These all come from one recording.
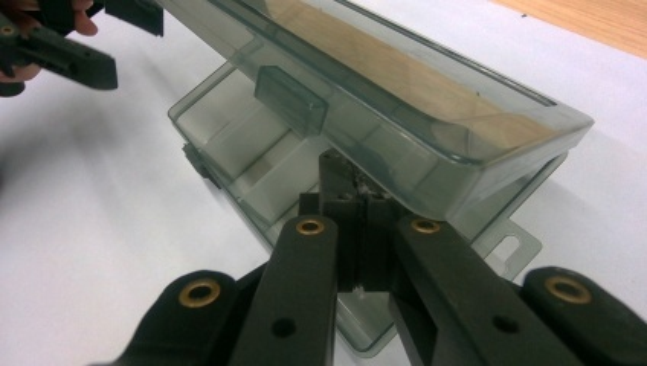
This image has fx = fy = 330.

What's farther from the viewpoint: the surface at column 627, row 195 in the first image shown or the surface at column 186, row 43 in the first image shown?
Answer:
The surface at column 186, row 43 in the first image shown.
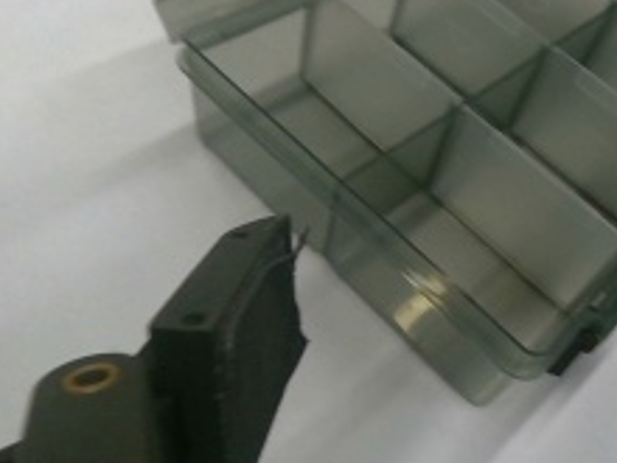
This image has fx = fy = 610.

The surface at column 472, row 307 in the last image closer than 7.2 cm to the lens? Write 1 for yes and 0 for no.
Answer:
0
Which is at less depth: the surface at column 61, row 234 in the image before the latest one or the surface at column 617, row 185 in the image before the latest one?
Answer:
The surface at column 617, row 185 in the image before the latest one.
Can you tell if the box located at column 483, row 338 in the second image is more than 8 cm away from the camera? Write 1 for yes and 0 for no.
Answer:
1
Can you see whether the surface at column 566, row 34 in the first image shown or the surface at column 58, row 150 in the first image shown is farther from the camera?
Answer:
The surface at column 58, row 150 in the first image shown.
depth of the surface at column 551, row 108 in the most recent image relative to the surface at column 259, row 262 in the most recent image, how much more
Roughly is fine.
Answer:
12 cm.
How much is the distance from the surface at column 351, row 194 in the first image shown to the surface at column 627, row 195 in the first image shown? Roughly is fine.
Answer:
17 cm.
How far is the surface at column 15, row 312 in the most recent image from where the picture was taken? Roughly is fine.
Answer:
17 cm.
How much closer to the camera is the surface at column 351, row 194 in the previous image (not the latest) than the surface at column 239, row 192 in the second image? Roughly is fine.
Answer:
12 cm.
